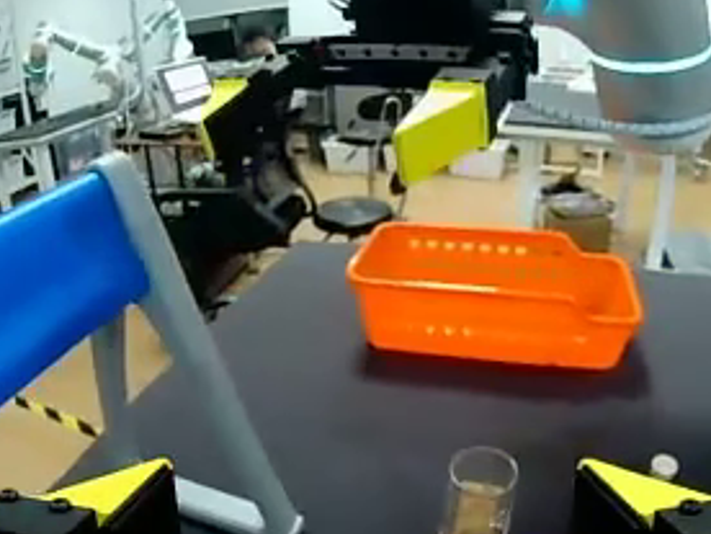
The range from the camera to the spot at pixel (x=189, y=457) is 435mm.
The range from the camera to the spot at pixel (x=312, y=259) is 787mm.
The range from the camera to the spot at pixel (x=32, y=76) is 2367mm.
The range from the camera to the spot at pixel (x=390, y=27) is 257mm.
